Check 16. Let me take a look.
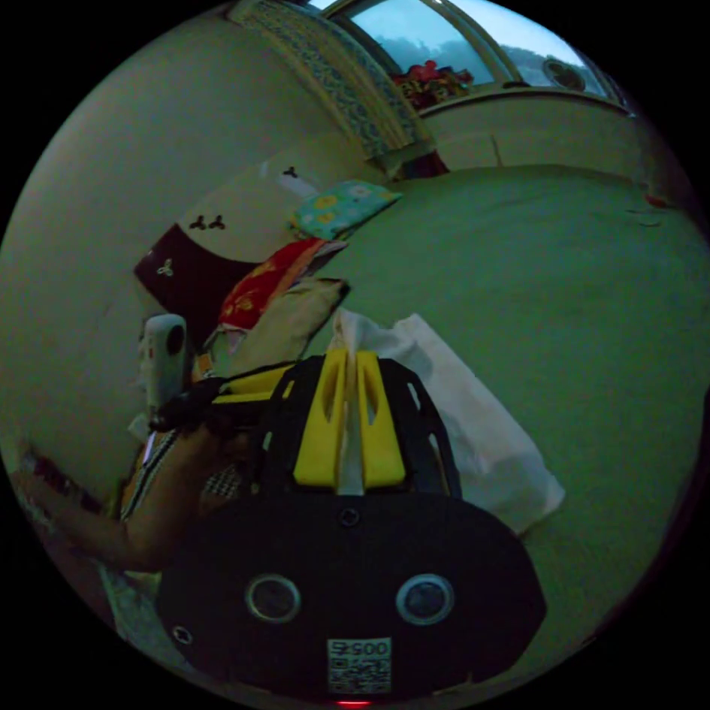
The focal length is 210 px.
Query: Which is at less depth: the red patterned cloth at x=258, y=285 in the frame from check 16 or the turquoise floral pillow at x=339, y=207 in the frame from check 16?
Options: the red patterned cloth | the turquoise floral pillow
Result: the red patterned cloth
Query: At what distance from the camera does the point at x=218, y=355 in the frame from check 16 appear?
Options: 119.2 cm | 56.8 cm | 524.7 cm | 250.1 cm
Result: 119.2 cm
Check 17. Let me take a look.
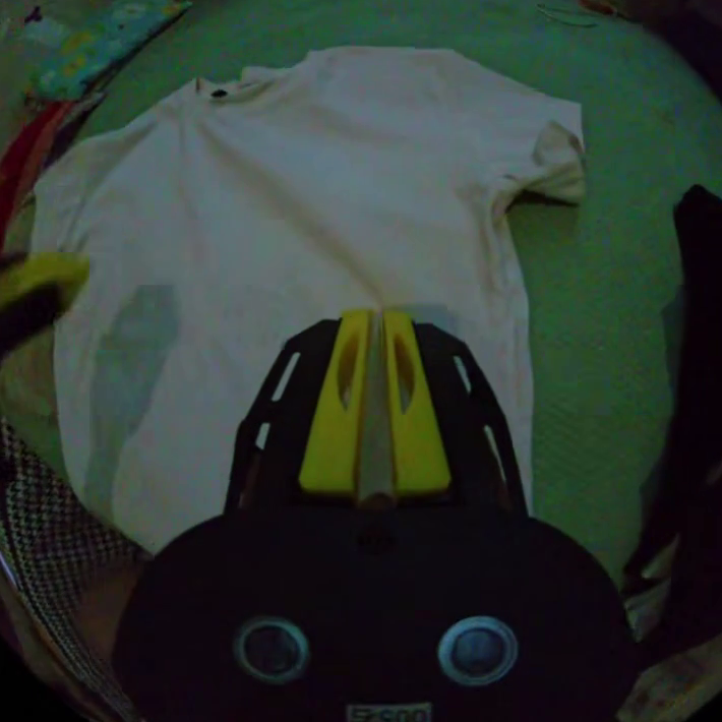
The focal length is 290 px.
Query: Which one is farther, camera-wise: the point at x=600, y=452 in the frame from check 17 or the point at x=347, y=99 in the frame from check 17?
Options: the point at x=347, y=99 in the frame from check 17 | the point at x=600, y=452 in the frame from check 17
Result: the point at x=347, y=99 in the frame from check 17
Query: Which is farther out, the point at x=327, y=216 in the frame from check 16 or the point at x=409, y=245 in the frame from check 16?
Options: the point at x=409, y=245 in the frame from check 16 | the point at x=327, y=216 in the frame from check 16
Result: the point at x=327, y=216 in the frame from check 16
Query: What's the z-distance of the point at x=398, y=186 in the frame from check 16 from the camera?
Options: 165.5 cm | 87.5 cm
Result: 165.5 cm
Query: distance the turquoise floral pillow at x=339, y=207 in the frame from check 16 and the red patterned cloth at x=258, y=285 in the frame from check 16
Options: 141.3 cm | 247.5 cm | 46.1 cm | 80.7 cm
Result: 80.7 cm
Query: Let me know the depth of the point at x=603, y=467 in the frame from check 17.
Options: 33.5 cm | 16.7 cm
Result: 16.7 cm
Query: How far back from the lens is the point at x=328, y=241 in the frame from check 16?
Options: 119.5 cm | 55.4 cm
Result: 119.5 cm
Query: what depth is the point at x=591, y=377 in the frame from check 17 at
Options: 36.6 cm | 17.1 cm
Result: 17.1 cm
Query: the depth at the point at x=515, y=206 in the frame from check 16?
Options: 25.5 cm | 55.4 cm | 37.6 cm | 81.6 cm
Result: 55.4 cm
